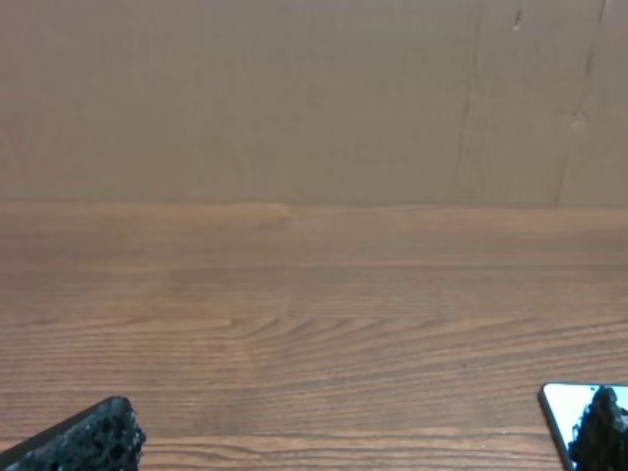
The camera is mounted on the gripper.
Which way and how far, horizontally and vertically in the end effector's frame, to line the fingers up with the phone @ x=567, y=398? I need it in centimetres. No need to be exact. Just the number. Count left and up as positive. [-14, -16]
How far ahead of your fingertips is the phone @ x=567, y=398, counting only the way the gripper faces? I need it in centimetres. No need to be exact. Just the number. 18
